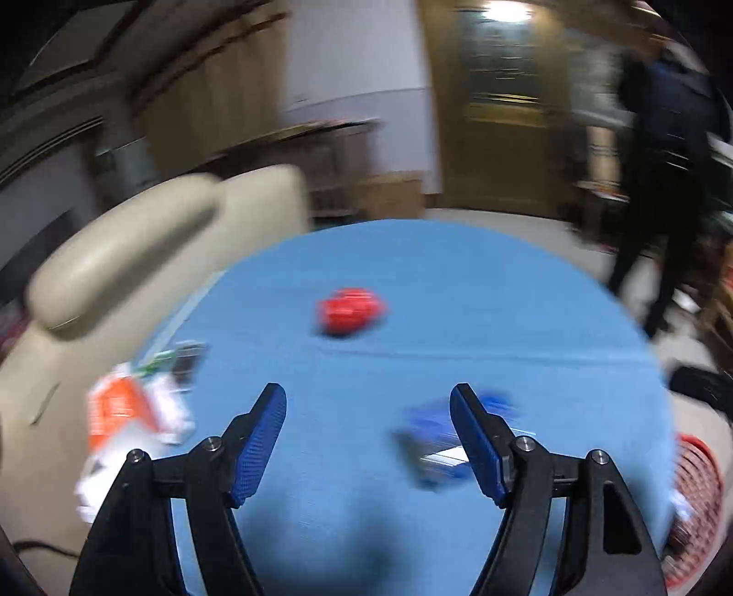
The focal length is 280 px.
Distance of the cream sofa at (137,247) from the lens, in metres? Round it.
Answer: 0.38 m
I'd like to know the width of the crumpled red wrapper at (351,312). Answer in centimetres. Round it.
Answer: 8 cm
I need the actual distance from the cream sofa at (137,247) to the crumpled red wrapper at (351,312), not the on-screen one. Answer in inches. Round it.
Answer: 16 in
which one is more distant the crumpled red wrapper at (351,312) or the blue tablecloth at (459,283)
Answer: the blue tablecloth
